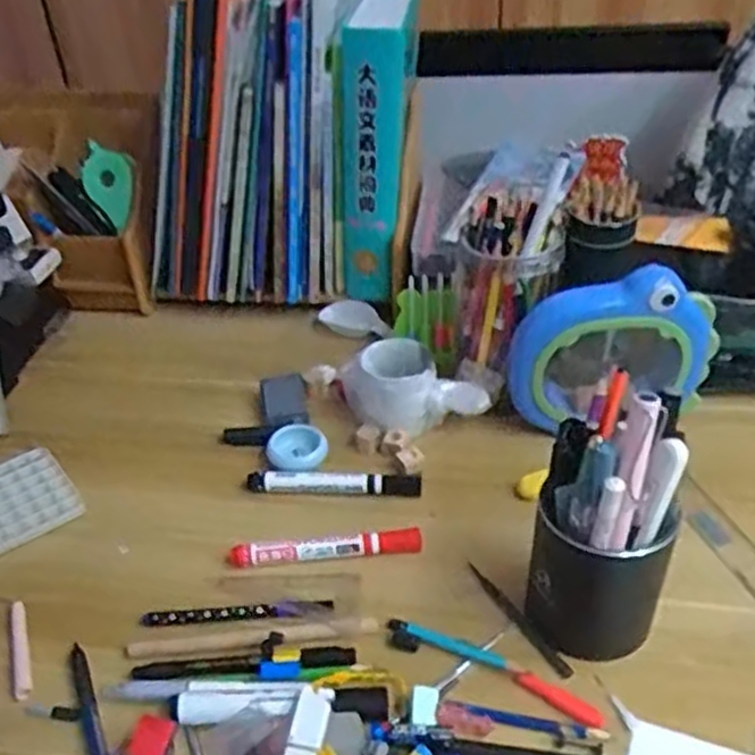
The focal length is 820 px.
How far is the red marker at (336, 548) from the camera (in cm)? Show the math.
Edges: (225, 559), (423, 539)
Actual size parallel to the image plane ~ 14.6 cm
Apparent size = sqrt((423 - 225)**2 + (559 - 539)**2) = 199 px
Depth = focal length * actual size / apparent size = 820 * 14.6 / 199 = 60.2 cm
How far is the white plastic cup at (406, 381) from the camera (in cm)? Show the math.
Edges: (343, 393), (488, 393)
Actual size parallel to the image plane ~ 12.3 cm
Apparent size = 488 - 343 = 145 px
Depth = focal length * actual size / apparent size = 820 * 12.3 / 145 = 69.6 cm
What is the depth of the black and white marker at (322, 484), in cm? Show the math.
Edges: (245, 482), (421, 486)
Actual size parallel to the image plane ~ 14.2 cm
Apparent size = sqrt((421 - 245)**2 + (486 - 482)**2) = 176 px
Depth = focal length * actual size / apparent size = 820 * 14.2 / 176 = 66.2 cm
